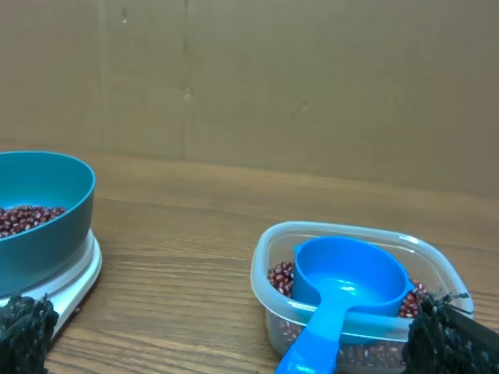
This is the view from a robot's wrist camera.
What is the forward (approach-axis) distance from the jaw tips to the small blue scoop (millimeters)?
191
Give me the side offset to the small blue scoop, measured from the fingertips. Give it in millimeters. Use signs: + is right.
+103
